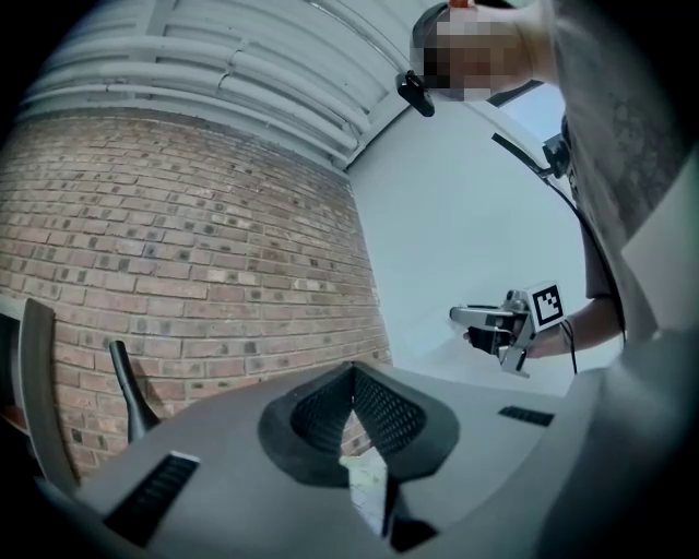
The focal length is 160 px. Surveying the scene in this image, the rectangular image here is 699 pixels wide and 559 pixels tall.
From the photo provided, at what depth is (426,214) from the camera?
2.672 feet

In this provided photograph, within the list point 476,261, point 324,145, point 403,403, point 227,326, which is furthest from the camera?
point 324,145

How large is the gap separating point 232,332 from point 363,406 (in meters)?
0.522

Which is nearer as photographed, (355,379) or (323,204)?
(355,379)

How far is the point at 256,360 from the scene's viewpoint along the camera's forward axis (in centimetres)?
45.6

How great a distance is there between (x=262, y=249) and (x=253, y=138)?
0.882 meters

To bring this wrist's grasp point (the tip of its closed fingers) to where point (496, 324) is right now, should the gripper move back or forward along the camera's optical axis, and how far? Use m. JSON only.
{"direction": "forward", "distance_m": 0.097}

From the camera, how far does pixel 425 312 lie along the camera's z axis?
2.522 ft

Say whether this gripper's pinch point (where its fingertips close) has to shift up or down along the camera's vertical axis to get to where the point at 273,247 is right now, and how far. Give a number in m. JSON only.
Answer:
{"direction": "up", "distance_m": 0.191}

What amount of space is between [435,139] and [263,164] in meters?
1.058

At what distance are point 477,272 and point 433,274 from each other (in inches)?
8.29

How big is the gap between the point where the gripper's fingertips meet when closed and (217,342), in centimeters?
51.6

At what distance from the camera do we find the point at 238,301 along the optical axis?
1.602 ft

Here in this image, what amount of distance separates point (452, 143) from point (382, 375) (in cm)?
119.4

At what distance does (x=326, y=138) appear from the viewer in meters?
0.953

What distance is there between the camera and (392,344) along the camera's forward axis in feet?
2.874

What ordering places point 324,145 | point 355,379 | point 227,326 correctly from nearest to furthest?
point 355,379 → point 227,326 → point 324,145

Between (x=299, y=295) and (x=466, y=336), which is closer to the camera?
(x=466, y=336)

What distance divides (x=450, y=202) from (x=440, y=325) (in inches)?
24.35

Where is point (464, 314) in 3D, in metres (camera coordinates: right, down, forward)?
(0.194, 0.059, 0.241)

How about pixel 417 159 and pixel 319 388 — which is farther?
pixel 417 159

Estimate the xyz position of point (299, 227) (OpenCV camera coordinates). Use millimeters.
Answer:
(-247, -262, 785)

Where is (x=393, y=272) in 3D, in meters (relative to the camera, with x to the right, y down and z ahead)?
(0.258, -0.043, 0.936)

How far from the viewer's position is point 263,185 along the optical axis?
726 mm

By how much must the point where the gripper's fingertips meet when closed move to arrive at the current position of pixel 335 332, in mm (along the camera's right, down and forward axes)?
(-66, 177, 588)

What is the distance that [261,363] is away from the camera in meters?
0.464

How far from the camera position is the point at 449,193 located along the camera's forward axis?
2.366 feet
